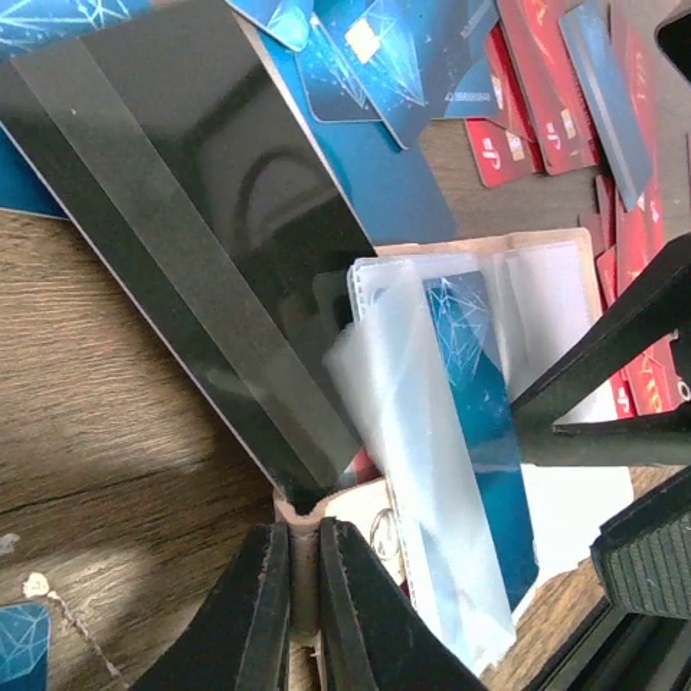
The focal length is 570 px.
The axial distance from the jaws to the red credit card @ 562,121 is 15.7cm.
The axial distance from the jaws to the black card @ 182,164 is 2.8cm.
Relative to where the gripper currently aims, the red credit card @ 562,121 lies 9.8cm to the right and 6.1cm up.
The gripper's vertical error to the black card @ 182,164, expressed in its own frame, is 6.0cm up.
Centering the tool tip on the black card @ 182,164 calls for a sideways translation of 2.1cm to the left.
